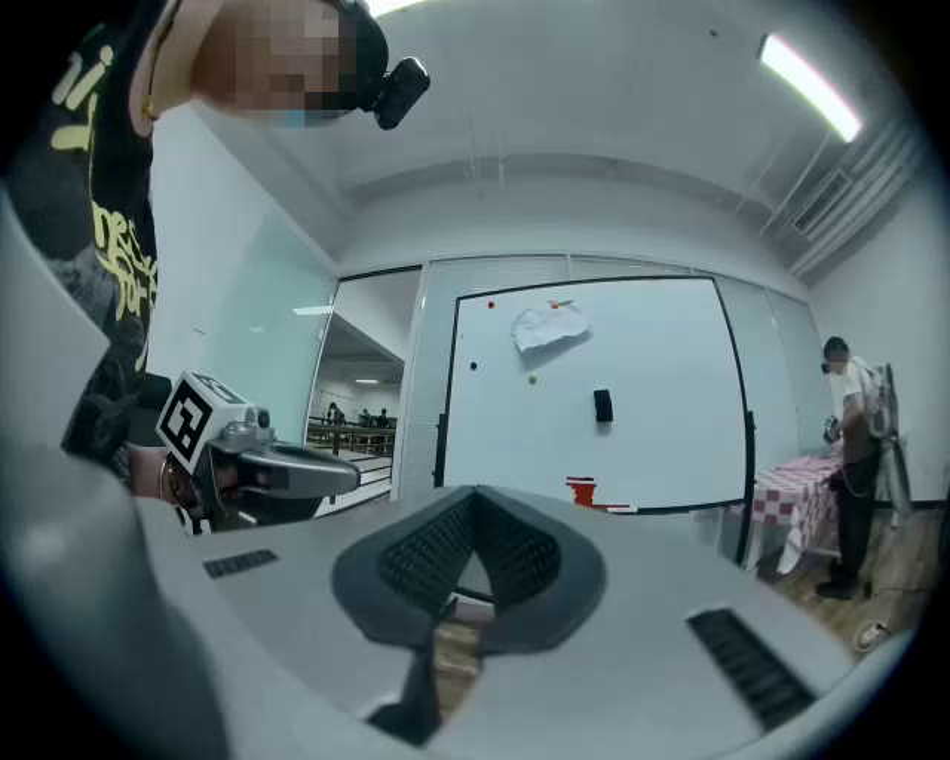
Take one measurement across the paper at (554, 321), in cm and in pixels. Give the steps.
Actual span ≈ 29.9 cm
Edges: (512, 334), (582, 313)
Span in the image = √((582 - 512)² + (334 - 313)²) = 73 px
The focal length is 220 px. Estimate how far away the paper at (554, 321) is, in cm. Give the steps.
Distance from the camera = focal length × actual span / span in the image = 220 × 29.9 / 73 = 90.1 cm
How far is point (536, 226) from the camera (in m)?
1.792
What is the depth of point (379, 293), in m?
2.154
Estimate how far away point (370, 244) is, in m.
2.021
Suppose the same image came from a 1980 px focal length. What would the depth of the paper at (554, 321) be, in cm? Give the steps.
Distance from the camera = focal length × actual span / span in the image = 1980 × 29.9 / 73 = 811.0 cm
